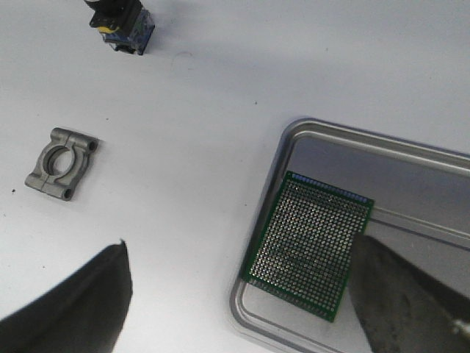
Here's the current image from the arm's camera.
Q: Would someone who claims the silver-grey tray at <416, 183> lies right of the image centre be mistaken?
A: no
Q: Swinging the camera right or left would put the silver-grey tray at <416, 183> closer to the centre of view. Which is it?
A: right
